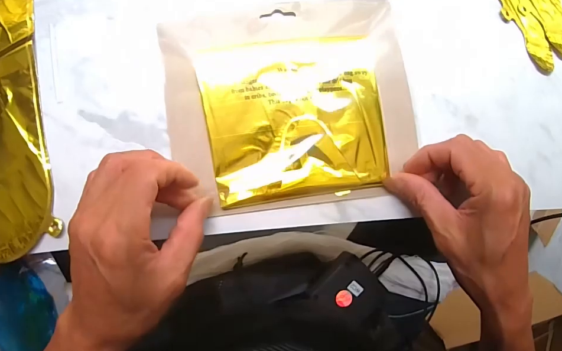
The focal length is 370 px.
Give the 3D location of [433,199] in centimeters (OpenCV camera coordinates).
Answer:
(11.1, 1.2, 24.8)

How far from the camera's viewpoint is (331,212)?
0.276 metres

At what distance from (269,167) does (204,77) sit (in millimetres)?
84

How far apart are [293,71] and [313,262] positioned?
0.296m

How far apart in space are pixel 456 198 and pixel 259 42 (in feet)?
0.622

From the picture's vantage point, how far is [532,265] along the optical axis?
0.813 m

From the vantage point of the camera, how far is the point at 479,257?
214 millimetres

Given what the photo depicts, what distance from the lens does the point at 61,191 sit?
10.17 inches

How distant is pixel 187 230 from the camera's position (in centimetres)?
23.2

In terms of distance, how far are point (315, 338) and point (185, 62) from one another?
330 millimetres

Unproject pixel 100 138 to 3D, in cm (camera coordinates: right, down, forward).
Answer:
(-14.0, -3.5, 26.4)

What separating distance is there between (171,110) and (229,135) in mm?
49

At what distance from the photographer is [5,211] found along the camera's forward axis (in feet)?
0.814

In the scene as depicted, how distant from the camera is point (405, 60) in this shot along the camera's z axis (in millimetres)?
284

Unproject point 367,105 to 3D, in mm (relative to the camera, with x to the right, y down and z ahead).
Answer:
(67, -55, 272)

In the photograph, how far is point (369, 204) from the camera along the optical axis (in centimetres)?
27.7

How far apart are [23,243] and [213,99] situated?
0.652 feet

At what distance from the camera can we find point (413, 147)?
28.3 centimetres
